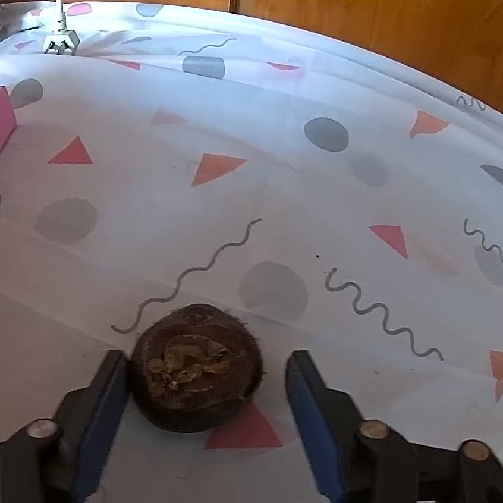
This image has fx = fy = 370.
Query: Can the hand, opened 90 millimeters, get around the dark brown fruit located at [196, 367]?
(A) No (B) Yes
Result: B
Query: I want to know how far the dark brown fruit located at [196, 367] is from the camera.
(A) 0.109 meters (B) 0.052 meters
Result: A
